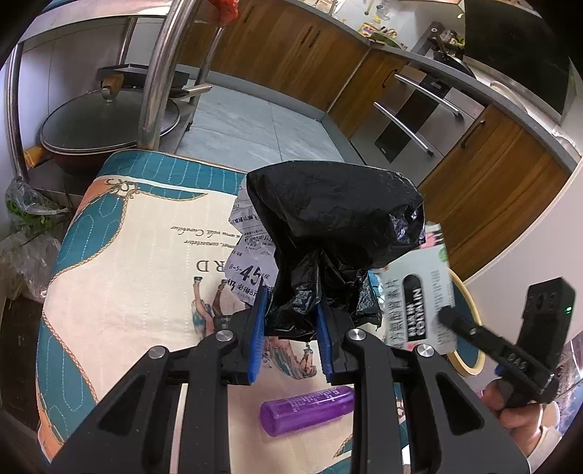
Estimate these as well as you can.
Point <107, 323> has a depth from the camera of 12.9 cm.
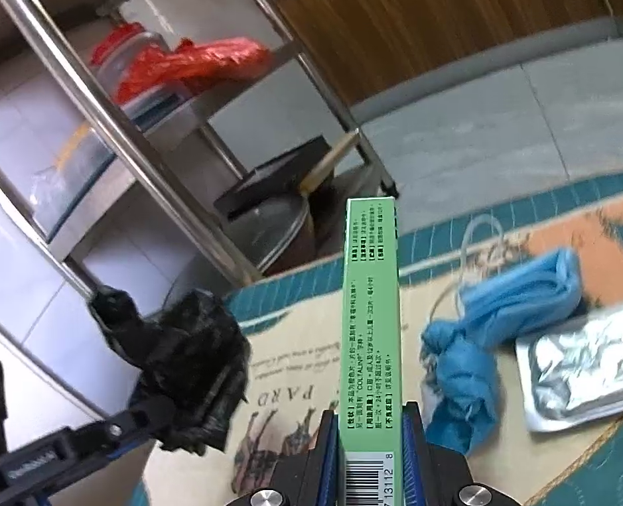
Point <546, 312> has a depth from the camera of 19.6 cm.
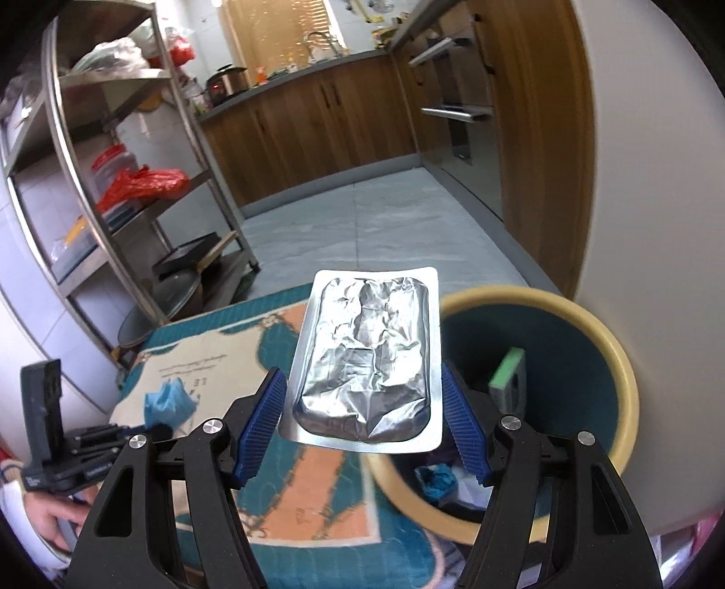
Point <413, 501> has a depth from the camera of 15.4 cm.
